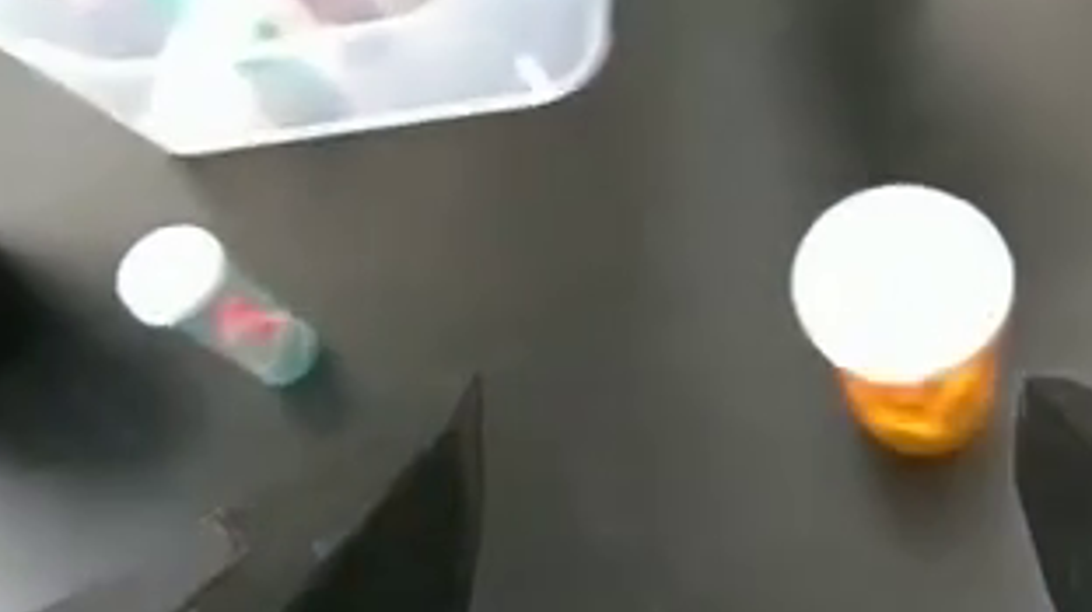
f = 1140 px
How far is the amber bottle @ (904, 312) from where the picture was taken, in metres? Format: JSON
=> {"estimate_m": 0.241}
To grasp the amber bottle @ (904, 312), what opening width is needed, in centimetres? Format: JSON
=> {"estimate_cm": 4.4}
